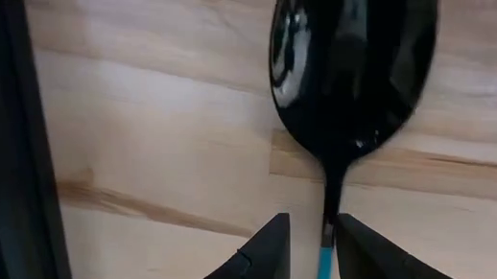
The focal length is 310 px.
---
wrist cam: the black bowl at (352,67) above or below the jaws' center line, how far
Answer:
Up: 5.4 cm.
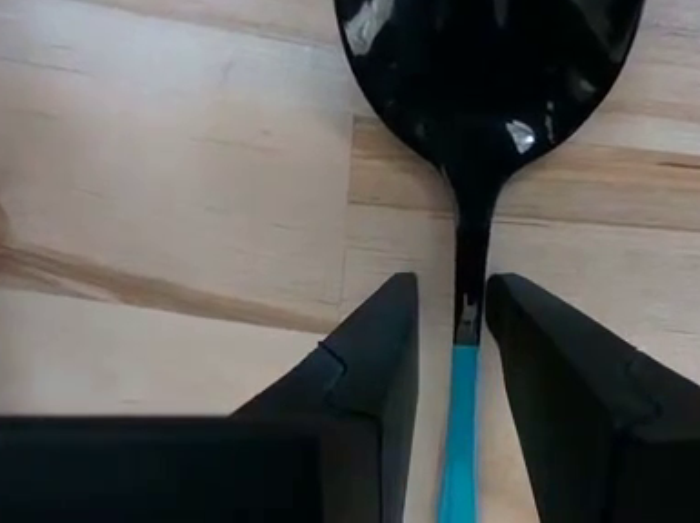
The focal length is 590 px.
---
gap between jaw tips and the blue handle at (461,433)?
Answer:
2.9 cm.
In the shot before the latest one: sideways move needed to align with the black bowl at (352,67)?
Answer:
Right: 1.0 cm.
